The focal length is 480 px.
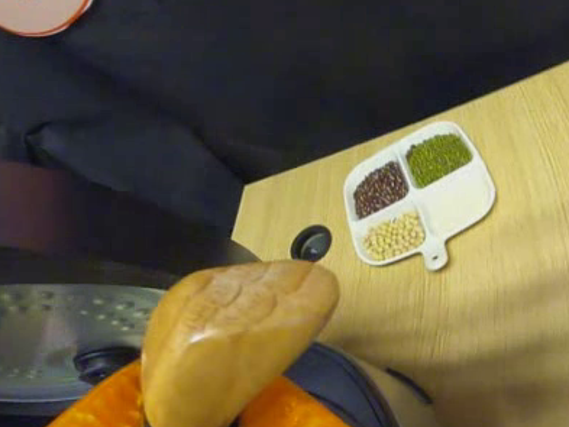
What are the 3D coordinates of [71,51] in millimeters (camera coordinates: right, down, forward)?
(-312, -271, 597)

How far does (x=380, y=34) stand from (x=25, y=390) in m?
0.53

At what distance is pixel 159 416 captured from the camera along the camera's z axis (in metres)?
0.10

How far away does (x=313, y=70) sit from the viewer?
0.57 m

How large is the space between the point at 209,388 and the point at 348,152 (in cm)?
56.6

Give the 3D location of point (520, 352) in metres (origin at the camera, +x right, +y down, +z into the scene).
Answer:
(0.201, 0.137, 0.337)

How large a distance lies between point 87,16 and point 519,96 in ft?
1.86

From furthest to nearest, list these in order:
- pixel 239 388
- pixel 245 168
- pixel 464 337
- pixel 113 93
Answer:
pixel 245 168 > pixel 113 93 > pixel 464 337 > pixel 239 388

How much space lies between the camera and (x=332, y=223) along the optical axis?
574mm

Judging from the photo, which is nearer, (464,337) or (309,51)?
(464,337)

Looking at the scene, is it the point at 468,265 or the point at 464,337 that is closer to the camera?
the point at 464,337

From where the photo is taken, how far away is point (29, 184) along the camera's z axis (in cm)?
13.1

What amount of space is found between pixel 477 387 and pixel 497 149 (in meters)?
0.28

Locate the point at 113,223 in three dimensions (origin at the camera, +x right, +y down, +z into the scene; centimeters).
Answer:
(-5.4, 0.5, 14.2)

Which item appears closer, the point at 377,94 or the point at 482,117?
the point at 482,117

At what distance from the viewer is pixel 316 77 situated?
585 millimetres

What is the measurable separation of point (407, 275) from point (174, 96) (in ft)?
1.46

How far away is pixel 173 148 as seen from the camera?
2.670ft

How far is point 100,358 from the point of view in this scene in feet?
0.78

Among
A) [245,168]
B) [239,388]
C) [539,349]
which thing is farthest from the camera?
[245,168]

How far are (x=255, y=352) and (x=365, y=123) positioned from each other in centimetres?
60.3

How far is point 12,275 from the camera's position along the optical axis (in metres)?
0.12

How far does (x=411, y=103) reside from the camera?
0.60 m
